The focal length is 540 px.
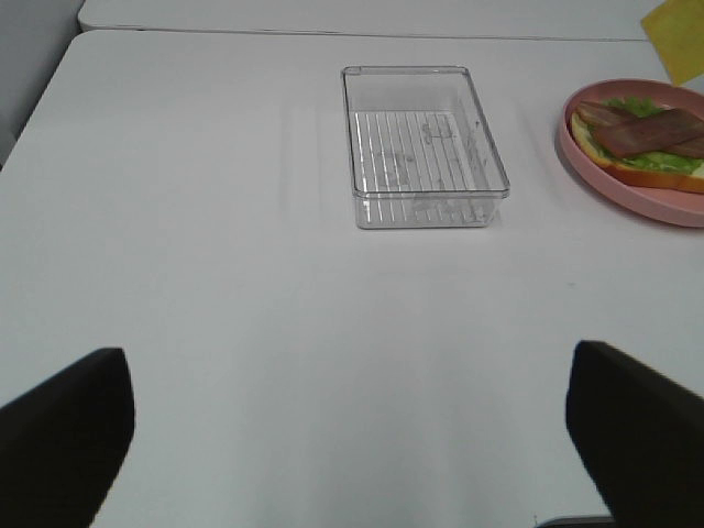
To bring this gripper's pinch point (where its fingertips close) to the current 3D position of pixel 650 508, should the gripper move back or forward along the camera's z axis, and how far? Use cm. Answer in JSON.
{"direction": "back", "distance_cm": 2.7}

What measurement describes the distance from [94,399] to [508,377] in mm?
338

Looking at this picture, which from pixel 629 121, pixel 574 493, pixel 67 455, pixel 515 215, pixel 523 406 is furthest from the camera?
pixel 629 121

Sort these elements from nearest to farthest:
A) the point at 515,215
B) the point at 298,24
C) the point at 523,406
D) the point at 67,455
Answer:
the point at 67,455 → the point at 523,406 → the point at 515,215 → the point at 298,24

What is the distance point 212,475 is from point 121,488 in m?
0.053

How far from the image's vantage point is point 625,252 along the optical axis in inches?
18.78

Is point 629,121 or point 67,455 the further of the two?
point 629,121

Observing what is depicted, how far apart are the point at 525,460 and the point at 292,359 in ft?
0.555

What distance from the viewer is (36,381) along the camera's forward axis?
371 mm

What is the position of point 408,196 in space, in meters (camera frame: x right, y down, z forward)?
(0.050, -0.037, 0.459)

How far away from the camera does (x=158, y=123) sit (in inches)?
22.07

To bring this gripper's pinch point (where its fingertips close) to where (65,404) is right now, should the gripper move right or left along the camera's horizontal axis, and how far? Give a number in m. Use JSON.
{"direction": "left", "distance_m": 0.048}

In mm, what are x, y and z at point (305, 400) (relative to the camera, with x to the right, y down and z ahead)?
(-30, 110, 371)

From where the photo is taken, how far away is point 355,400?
0.373 meters

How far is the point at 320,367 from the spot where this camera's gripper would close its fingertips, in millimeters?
275

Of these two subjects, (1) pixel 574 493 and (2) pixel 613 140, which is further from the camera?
(2) pixel 613 140

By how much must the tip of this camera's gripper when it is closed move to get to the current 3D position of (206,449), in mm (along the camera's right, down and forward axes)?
(-91, 101, 226)

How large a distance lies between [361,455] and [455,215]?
22.5 cm

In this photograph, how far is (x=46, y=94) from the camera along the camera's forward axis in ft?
1.920

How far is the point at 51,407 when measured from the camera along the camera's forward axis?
91 mm

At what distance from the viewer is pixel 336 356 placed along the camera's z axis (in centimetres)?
39.5

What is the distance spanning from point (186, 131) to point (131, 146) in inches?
2.16

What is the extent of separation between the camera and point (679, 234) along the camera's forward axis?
0.494 m

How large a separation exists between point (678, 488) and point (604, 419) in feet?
0.071

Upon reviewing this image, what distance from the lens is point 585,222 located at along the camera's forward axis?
498 millimetres

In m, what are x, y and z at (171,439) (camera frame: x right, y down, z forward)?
(-0.114, 0.128, 0.350)
